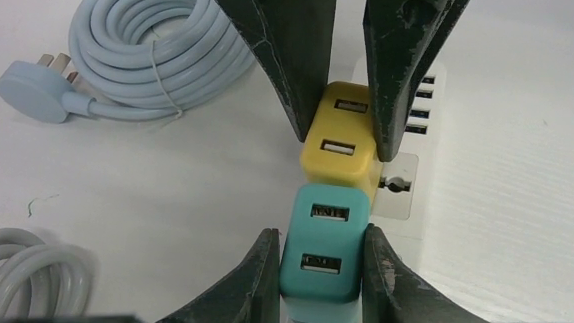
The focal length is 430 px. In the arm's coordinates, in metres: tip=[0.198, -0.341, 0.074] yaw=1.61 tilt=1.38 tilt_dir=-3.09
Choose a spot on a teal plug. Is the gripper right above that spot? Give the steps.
Teal plug: pixel (330, 218)
Where the gripper would land: (324, 236)
Error right in the image ≈ 0.003 m
Error up in the image ≈ 0.002 m
Image right, in the arm's axes = (cos(yaw), sin(yaw)) = (cos(1.61), sin(1.61)) = (-0.039, 0.999)
Image up, in the arm's axes = (-sin(yaw), cos(yaw)) = (-0.999, -0.039)
Move = error right × image right + error up × image up = 0.003 × (-0.039, 0.999) + 0.002 × (-0.999, -0.039) = (-0.002, 0.003) m
Goal = tip + move = (0.198, -0.341) + (-0.002, 0.003) = (0.196, -0.338) m
Distance to move = √((-0.002)² + 0.003²) = 0.004 m
Lined up (within 0.02 m)? 0.004 < 0.02, so yes
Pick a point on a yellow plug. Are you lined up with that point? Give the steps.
Yellow plug: pixel (339, 160)
Where the gripper would land: (324, 236)
Error right in the image ≈ 0.006 m
Error up in the image ≈ 0.024 m
Image right, in the arm's axes = (cos(yaw), sin(yaw)) = (cos(1.61), sin(1.61)) = (-0.039, 0.999)
Image up, in the arm's axes = (-sin(yaw), cos(yaw)) = (-0.999, -0.039)
Move = error right × image right + error up × image up = 0.006 × (-0.039, 0.999) + 0.024 × (-0.999, -0.039) = (-0.024, 0.005) m
Goal = tip + move = (0.198, -0.341) + (-0.024, 0.005) = (0.174, -0.336) m
Distance to move = √((-0.024)² + 0.005²) = 0.025 m
Lined up (within 0.02 m)? 0.025 ≥ 0.02, so no
